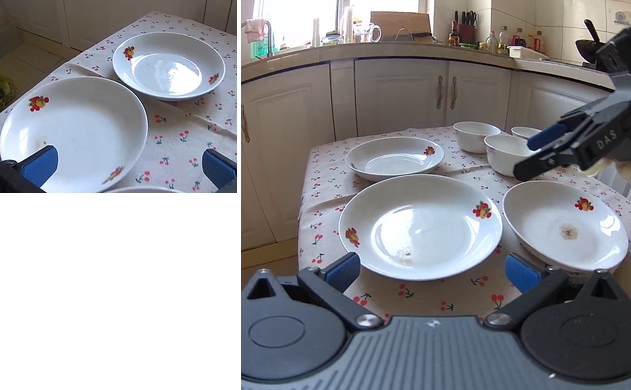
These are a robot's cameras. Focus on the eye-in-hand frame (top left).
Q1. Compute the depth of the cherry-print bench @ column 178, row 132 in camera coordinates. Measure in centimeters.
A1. 28 cm

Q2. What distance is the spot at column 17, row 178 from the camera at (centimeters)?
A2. 8 cm

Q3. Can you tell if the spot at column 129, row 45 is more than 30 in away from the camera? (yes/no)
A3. no

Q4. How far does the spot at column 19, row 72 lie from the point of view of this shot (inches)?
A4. 53 in

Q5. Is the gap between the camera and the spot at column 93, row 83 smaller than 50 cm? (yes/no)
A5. yes

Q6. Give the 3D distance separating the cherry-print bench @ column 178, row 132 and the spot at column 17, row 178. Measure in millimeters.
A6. 230 mm

